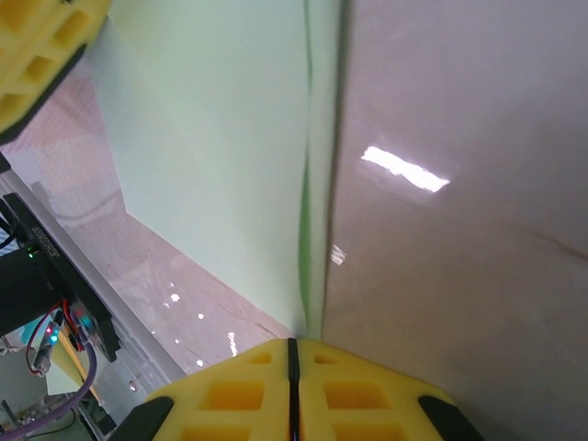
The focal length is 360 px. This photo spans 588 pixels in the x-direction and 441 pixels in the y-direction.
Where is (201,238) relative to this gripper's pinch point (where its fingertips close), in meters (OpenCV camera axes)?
(-0.027, -0.030, 0.014)

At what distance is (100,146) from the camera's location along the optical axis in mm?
134

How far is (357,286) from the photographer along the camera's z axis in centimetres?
6.9

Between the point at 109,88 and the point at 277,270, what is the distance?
0.249 ft

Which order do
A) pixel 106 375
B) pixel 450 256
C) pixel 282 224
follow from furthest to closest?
pixel 106 375 > pixel 282 224 > pixel 450 256

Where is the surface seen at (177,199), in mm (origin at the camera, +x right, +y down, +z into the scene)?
(-33, -7, 107)

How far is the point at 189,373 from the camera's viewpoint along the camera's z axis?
0.180m

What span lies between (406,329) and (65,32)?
93 millimetres

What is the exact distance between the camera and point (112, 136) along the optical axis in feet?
0.397

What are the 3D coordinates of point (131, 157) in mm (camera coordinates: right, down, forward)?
(-52, -21, 117)

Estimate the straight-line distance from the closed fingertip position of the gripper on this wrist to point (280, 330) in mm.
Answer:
8

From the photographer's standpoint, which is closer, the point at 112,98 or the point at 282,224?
the point at 282,224

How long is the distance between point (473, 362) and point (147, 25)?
0.309 feet

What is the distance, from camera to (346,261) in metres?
0.068

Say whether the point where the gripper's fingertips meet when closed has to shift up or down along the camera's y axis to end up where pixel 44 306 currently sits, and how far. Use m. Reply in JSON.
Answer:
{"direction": "down", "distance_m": 0.036}

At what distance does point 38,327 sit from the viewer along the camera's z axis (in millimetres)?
331

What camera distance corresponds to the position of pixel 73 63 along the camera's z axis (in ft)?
0.307

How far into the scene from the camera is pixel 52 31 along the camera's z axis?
72 mm

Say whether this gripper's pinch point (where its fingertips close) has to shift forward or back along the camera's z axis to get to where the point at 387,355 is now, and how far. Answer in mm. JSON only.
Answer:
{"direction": "back", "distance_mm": 21}

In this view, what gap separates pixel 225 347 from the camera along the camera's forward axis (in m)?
0.130

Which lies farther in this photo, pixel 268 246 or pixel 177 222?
pixel 177 222

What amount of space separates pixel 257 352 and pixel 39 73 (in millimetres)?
80

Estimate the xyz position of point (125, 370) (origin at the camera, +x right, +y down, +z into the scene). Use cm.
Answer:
(-14.0, 12.7, 30.5)

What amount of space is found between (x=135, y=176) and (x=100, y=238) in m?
0.086

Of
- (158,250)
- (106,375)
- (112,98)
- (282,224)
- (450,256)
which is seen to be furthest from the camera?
(106,375)

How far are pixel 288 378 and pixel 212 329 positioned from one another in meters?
0.069

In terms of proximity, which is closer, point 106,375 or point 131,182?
point 131,182
